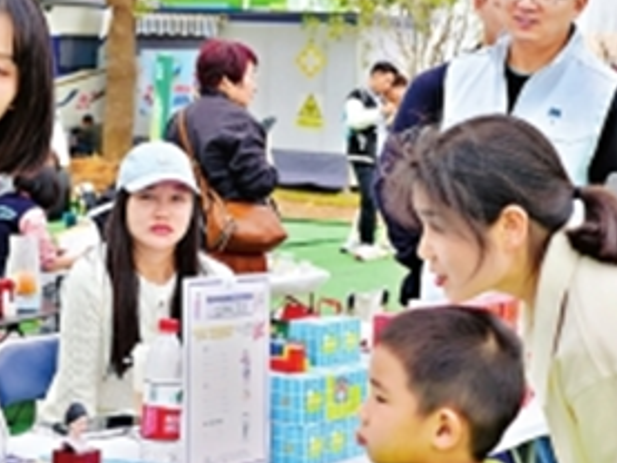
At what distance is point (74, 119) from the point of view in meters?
17.4

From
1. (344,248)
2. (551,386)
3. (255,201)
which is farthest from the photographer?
(344,248)

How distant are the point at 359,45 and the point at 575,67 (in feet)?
51.3

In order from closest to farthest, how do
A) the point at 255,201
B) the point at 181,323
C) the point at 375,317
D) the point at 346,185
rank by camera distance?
the point at 181,323
the point at 375,317
the point at 255,201
the point at 346,185

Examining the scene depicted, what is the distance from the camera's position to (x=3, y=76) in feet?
6.51

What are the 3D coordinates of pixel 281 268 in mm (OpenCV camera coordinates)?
(-112, 153, 5773)

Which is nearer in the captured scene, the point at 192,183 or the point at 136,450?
the point at 136,450

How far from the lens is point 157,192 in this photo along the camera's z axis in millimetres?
2953

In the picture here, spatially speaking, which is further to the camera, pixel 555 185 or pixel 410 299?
pixel 410 299

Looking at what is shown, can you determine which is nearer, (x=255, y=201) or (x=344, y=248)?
(x=255, y=201)

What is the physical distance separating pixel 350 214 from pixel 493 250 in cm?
1307

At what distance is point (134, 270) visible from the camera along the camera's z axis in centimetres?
298

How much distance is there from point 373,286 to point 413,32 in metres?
11.1

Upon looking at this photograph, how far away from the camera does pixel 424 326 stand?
1.73 meters

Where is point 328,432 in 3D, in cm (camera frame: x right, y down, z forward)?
(3, 35, 243)

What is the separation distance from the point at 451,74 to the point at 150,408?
47.1 inches

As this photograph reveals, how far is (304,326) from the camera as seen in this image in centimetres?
247

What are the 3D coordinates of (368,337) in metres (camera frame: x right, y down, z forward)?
(0.12, 0.21, 2.72)

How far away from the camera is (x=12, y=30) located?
197 centimetres

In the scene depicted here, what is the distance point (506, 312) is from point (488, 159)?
3.12 ft

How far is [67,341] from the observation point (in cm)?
293

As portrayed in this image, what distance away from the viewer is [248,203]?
475 cm

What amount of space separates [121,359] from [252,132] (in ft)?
6.38
